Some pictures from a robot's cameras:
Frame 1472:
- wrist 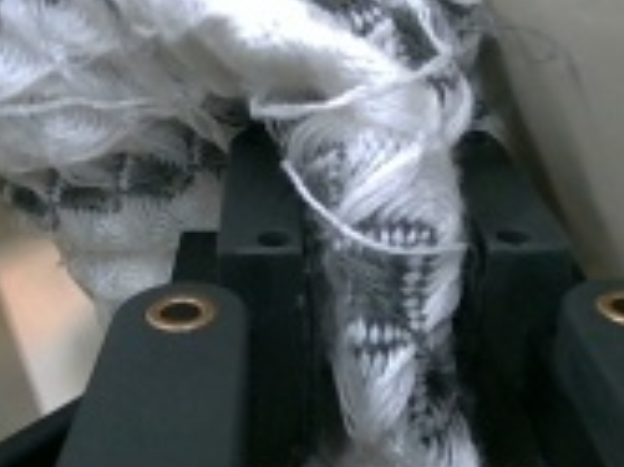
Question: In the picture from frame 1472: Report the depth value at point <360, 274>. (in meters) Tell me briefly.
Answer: I'd say 0.083 m.

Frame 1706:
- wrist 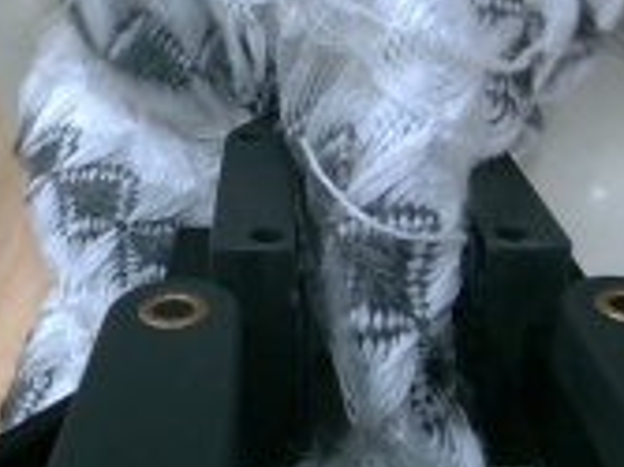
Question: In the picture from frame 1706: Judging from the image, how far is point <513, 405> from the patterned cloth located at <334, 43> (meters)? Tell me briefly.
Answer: ~0.043 m

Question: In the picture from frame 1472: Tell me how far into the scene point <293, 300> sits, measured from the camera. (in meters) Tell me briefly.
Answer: Approximately 0.080 m.

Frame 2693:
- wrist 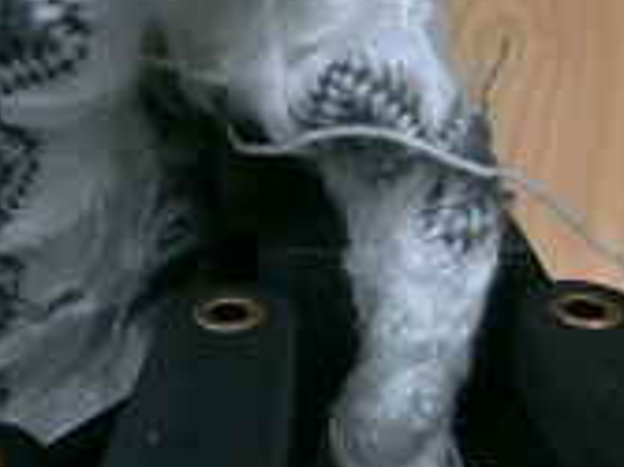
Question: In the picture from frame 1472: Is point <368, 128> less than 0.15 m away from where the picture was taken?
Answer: Yes.

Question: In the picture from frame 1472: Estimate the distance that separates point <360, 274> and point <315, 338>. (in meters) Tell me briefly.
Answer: About 0.010 m apart.

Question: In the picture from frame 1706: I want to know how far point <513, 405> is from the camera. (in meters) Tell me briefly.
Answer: The depth is 0.085 m.

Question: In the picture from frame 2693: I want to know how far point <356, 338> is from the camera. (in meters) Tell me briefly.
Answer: 0.084 m or so.

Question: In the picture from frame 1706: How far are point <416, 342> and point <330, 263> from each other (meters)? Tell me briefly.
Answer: Somewhere around 0.012 m.

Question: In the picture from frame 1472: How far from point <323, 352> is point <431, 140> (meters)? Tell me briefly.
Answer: ~0.026 m

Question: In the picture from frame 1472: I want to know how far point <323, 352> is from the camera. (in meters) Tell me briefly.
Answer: It's roughly 0.089 m from the lens.

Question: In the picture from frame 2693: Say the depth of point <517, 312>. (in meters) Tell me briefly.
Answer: Roughly 0.080 m.

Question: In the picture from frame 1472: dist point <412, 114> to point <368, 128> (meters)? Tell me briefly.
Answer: Straight line: 0.005 m.

